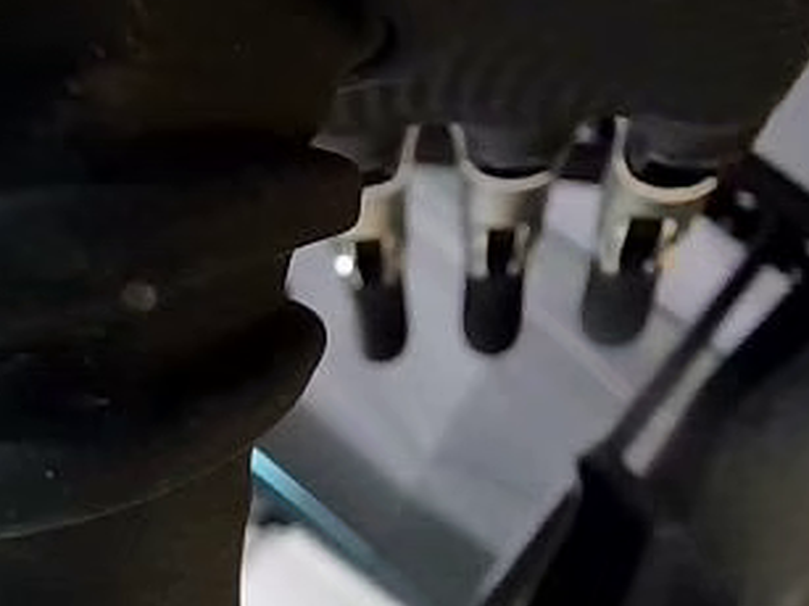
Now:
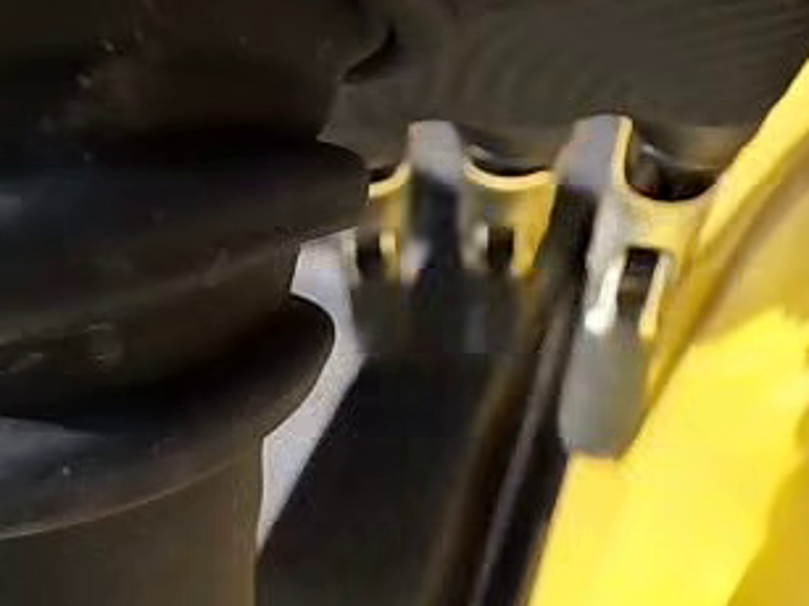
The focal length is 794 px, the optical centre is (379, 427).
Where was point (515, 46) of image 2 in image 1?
on the gripper
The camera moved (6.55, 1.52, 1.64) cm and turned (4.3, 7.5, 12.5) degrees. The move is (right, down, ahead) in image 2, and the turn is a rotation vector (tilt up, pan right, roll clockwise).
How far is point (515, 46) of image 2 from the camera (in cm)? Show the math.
Same point in image 1: it moves with the camera, so can't triangulate
Depth ≈ 7.9 cm
